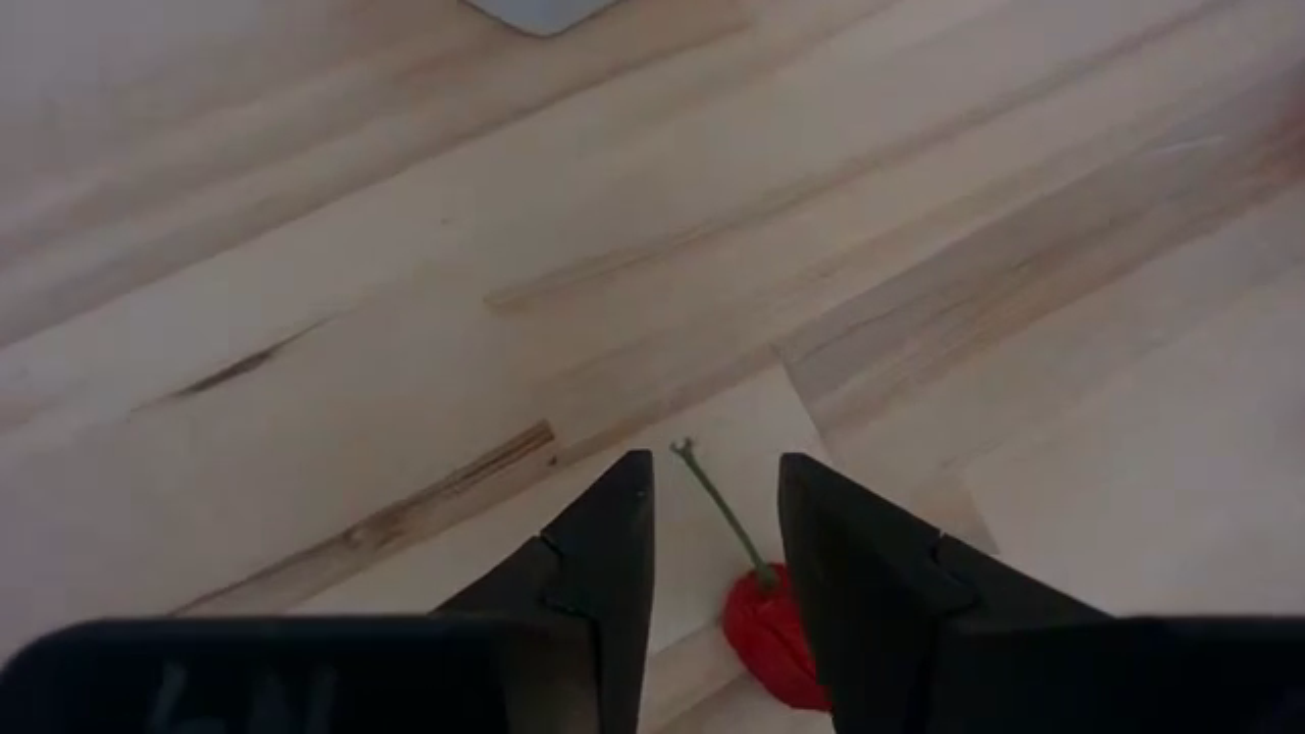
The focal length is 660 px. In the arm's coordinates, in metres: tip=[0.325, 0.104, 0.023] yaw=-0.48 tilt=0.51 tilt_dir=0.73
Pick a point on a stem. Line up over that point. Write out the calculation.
Stem: at (712, 508)
Going straight down, the gripper lands at: (676, 482)
Offset right in the picture ~ 0.008 m
Offset up in the picture ~ -0.005 m
Picture right, in the arm's axes = (cos(yaw), sin(yaw)) = (cos(-0.48), sin(-0.48)) = (0.887, -0.462)
Picture up, in the arm's axes = (-sin(yaw), cos(yaw)) = (0.462, 0.887)
Move = offset right * picture right + offset up * picture up = 0.008 * (0.887, -0.462) + (-0.005) * (0.462, 0.887) = (0.005, -0.008) m
Target = tip + move = (0.325, 0.104) + (0.005, -0.008) = (0.330, 0.096) m
Distance to move = sqrt(0.005**2 + (-0.008)**2) = 0.009 m
Lined up to begin with (within 0.02 m)? 0.009 < 0.02, so yes
